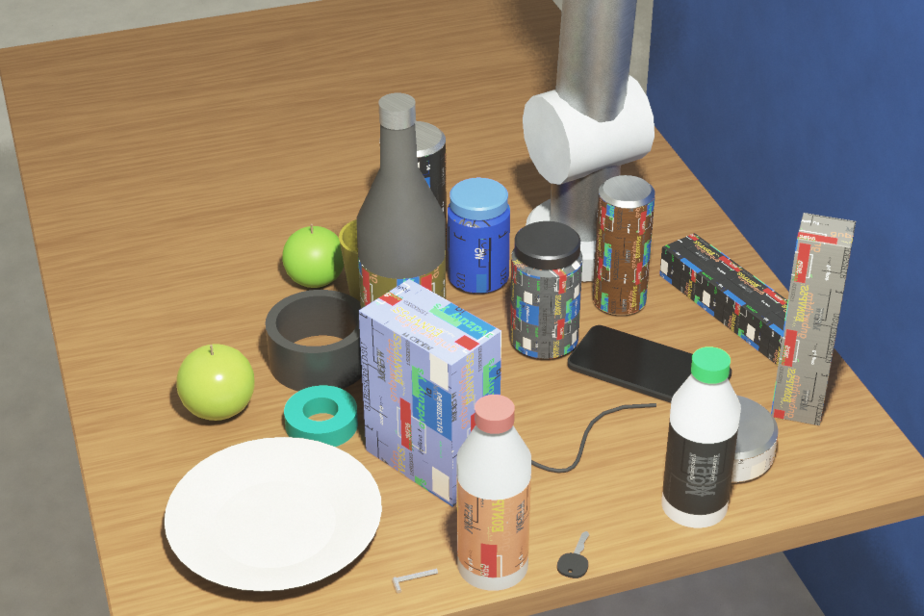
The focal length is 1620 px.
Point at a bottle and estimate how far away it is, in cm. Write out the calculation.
Location: (493, 499)
Endpoints: (457, 492), (529, 492)
Size in the image = 529 − 457 = 72 px
Actual size ≈ 5.6 cm
Depth = focal length × actual size ÷ size in the image = 1620 × 5.6 ÷ 72 = 126.0 cm
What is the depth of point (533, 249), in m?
1.467
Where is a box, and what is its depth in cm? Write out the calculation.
Location: (811, 317)
Endpoints: (785, 314), (838, 323)
Size in the image = √((838 − 785)² + (323 − 314)²) = 54 px
Actual size ≈ 4.4 cm
Depth = focal length × actual size ÷ size in the image = 1620 × 4.4 ÷ 54 = 132.0 cm
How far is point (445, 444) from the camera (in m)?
1.339
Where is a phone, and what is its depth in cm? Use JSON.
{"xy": [631, 362], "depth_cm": 151.6}
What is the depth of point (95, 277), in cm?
163.8
